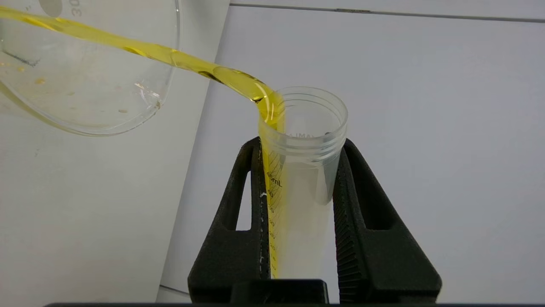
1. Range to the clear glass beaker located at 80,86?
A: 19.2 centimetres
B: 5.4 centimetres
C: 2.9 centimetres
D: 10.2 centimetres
A
